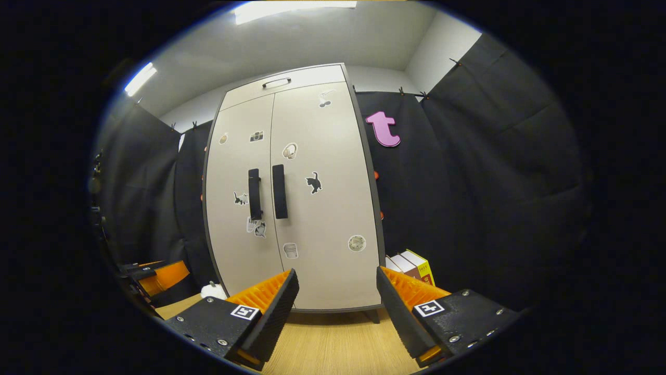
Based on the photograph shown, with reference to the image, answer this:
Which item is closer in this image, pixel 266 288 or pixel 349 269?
pixel 266 288

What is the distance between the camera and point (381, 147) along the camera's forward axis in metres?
0.904

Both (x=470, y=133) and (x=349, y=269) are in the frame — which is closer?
(x=349, y=269)

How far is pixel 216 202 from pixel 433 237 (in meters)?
1.012

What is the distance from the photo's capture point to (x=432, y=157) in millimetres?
848

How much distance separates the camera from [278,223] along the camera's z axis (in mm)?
409

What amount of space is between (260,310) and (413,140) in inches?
42.06

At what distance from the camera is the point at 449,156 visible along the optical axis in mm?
784

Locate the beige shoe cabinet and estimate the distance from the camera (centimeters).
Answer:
(296, 203), 41.4 centimeters

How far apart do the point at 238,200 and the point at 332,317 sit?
577mm

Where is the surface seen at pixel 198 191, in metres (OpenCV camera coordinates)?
(-0.884, -0.001, 0.820)

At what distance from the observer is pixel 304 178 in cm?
42.1

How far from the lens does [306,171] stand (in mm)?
424

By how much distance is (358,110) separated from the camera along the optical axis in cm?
44.9

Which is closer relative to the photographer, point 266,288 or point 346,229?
point 266,288

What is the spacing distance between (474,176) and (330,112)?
771mm

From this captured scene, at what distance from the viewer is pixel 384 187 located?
0.871 meters

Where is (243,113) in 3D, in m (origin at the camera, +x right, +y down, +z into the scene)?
(-0.322, -0.314, 0.469)
